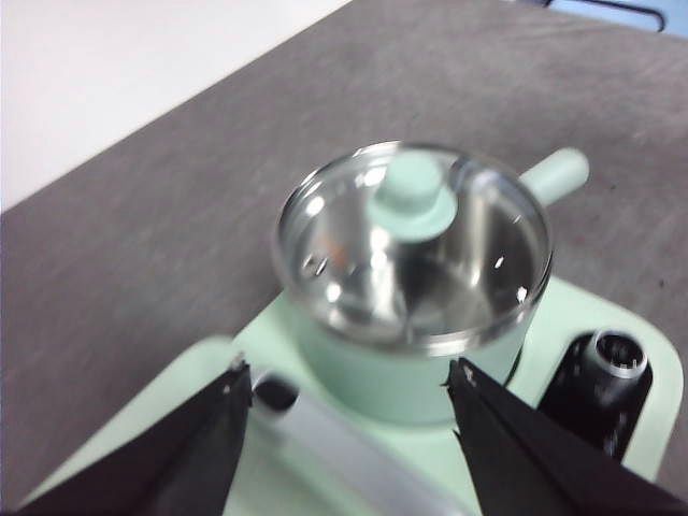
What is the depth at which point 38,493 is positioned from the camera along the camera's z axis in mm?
258

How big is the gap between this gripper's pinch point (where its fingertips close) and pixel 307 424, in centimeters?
12.1

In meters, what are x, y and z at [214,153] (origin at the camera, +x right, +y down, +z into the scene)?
(-0.166, -0.127, 0.590)

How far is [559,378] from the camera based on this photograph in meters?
0.31

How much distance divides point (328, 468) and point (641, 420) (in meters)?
0.20

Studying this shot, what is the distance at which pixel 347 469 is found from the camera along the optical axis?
219 mm

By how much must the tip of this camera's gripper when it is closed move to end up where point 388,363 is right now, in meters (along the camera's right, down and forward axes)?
(0.017, 0.023, 0.121)

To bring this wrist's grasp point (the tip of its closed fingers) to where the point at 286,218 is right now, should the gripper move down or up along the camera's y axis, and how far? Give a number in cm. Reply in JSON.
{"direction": "up", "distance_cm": 5.3}

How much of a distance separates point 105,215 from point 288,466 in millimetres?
391

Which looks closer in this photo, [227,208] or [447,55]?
[227,208]

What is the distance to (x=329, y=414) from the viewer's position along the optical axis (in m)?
0.23

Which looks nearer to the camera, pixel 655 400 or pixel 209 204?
pixel 655 400

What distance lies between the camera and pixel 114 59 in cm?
57.4

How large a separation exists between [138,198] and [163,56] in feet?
0.67

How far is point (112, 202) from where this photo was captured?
543 mm

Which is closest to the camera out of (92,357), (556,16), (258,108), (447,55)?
(92,357)

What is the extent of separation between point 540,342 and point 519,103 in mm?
386

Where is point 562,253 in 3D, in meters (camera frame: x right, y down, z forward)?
(0.193, -0.005, 0.451)

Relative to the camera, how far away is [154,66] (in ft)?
2.02

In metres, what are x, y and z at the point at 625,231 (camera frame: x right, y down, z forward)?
(0.257, -0.025, 0.462)

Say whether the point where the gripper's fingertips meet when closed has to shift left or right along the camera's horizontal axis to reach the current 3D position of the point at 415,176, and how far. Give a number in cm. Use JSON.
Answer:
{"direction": "right", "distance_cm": 3.2}

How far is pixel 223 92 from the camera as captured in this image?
67.9cm

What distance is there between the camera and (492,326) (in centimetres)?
23.8

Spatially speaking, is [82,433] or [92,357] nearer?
[82,433]

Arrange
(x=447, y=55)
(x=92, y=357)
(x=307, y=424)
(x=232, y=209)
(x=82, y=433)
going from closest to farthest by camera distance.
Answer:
(x=307, y=424) < (x=82, y=433) < (x=92, y=357) < (x=232, y=209) < (x=447, y=55)

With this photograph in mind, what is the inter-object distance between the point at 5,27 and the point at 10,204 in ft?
0.62

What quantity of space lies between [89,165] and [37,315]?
0.22 meters
